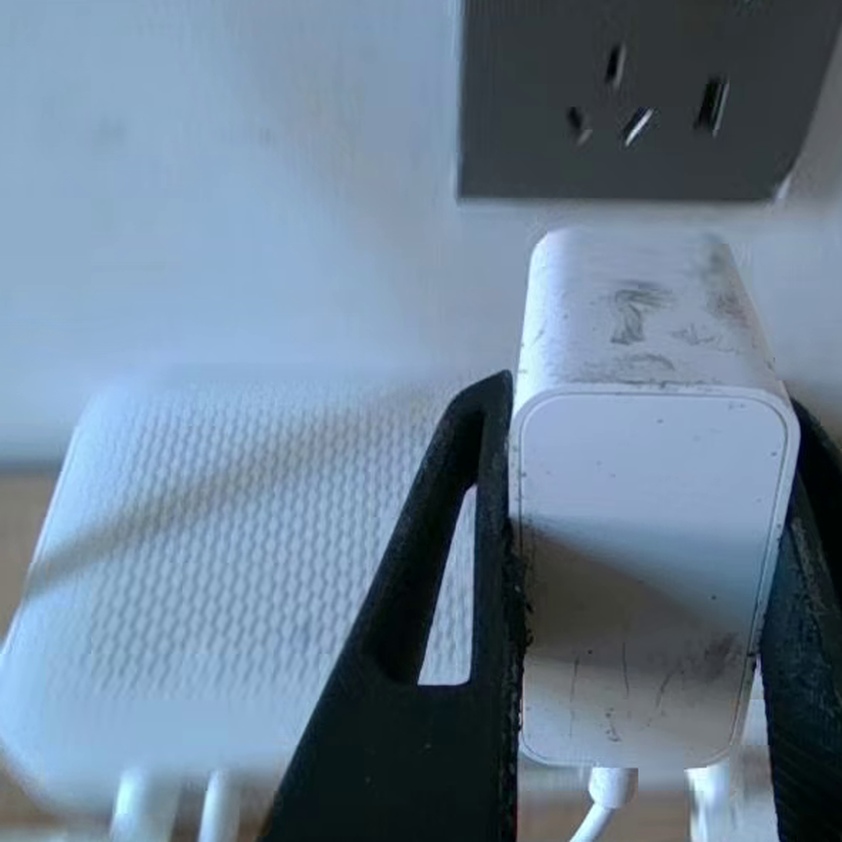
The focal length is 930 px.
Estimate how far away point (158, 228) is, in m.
0.247
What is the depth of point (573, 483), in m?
0.099
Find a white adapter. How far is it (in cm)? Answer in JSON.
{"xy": [648, 495], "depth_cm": 10.0}
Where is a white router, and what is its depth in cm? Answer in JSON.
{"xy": [204, 566], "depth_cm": 25.1}
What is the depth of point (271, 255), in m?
0.257
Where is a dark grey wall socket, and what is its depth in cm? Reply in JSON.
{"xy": [654, 61], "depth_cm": 22.3}
